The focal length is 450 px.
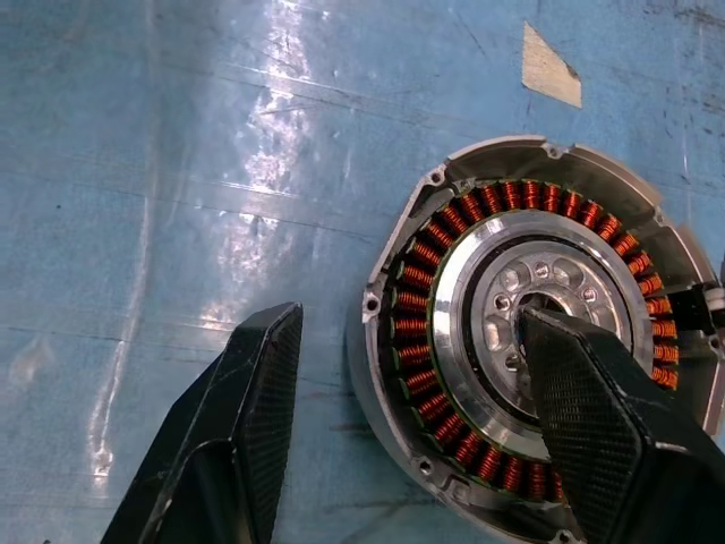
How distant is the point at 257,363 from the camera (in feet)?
0.245

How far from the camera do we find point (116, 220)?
0.117 meters

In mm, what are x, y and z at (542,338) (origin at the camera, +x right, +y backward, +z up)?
(39, -94, -14)

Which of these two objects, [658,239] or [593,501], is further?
[658,239]

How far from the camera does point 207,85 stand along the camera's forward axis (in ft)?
0.437

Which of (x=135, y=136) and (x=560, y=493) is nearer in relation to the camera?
(x=560, y=493)

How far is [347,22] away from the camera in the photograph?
0.497ft

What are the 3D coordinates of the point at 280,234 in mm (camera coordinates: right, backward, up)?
(-22, -128, 11)

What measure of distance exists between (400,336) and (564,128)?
0.115 metres

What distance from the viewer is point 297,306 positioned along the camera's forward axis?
0.353ft

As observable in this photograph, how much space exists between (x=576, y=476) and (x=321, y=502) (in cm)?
6.3

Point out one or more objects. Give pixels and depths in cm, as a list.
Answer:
- housing (477,226): 10.9 cm

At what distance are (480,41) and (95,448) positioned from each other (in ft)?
0.580

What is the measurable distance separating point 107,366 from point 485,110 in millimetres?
142

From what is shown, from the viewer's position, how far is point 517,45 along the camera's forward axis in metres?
0.168

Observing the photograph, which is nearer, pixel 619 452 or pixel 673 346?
pixel 619 452

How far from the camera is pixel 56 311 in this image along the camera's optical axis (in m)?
0.109

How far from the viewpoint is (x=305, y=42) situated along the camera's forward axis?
146 millimetres
